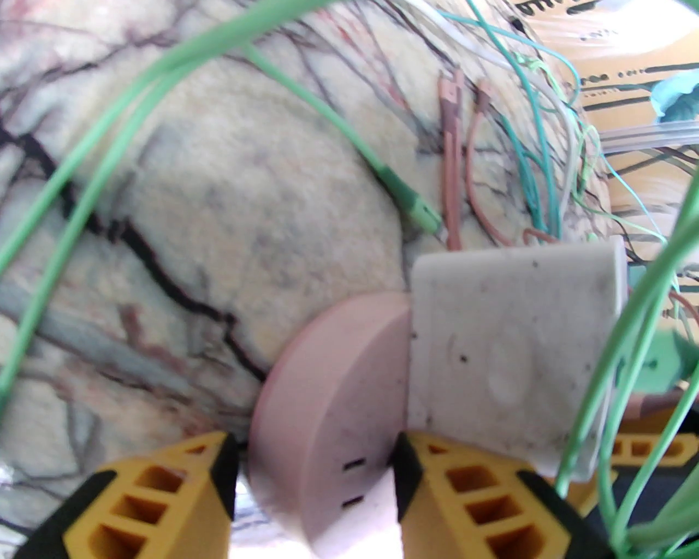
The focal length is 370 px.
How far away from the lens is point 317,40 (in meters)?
0.12

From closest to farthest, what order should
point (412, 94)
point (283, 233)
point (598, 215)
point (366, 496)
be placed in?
point (366, 496) < point (283, 233) < point (412, 94) < point (598, 215)

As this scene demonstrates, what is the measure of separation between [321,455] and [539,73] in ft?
1.29

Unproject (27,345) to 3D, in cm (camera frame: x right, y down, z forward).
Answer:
(-7.1, 1.8, 6.4)

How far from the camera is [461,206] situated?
163 millimetres

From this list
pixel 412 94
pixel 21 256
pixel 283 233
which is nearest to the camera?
pixel 21 256

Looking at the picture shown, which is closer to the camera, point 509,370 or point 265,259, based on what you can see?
point 509,370

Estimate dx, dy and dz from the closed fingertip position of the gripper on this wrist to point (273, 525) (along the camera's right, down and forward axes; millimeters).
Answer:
(-11, 43, 9)

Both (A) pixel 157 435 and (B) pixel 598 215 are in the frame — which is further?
(B) pixel 598 215

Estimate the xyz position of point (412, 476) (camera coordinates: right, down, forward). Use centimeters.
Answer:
(2.2, 4.9, 7.3)

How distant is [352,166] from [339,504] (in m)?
0.11

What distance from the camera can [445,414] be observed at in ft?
0.27

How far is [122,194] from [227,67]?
51 millimetres

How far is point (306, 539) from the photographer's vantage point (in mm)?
73

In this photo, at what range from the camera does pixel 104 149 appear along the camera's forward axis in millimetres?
77

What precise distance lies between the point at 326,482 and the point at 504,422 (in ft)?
0.14

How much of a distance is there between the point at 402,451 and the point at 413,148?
11.6 cm

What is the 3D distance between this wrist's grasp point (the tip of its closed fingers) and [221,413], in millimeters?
23

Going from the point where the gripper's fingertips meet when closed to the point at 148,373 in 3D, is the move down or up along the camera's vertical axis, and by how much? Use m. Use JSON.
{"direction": "up", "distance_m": 0.019}

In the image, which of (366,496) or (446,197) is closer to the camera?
(366,496)

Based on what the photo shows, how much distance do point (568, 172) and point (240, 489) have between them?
0.26 metres

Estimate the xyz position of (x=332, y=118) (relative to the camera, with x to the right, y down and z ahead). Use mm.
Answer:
(5, -52, 118)

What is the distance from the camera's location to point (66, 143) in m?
0.07

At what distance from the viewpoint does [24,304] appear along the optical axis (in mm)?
64

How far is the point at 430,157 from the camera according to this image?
150mm

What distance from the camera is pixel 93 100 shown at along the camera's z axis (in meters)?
0.07

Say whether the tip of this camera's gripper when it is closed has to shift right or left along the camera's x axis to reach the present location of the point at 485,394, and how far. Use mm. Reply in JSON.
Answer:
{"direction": "right", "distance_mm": 43}
